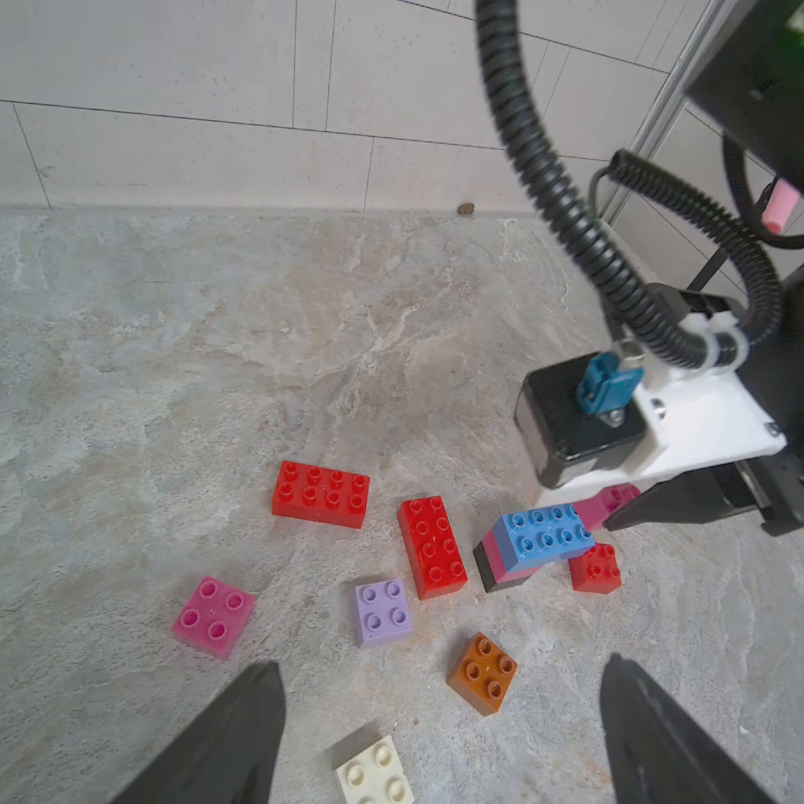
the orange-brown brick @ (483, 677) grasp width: 32 millimetres
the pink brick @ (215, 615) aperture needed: 33 millimetres
